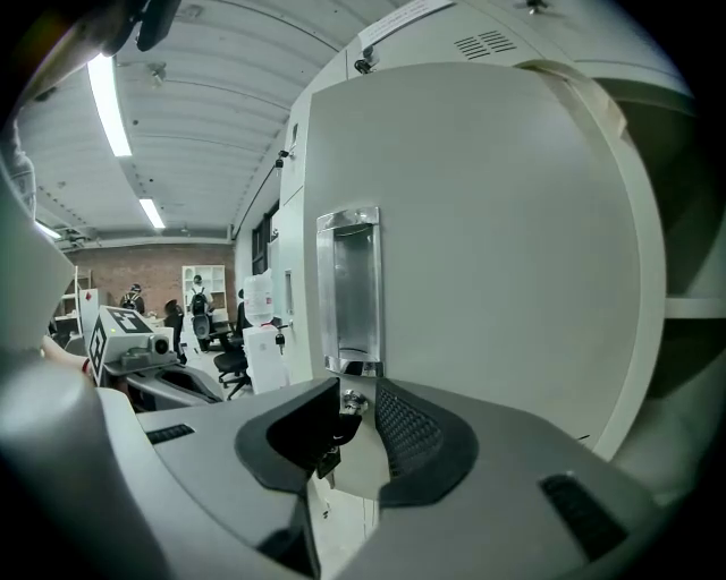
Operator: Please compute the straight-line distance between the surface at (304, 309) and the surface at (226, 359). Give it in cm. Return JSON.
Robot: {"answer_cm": 201.8}
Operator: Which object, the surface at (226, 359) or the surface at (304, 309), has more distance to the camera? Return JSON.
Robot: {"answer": "surface at (226, 359)"}
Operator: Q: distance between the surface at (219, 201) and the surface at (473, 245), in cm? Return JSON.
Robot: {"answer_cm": 387.4}
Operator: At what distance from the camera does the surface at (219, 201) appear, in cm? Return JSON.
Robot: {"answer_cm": 237.9}
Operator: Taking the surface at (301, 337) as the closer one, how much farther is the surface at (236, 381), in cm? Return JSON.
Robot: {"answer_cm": 131.3}
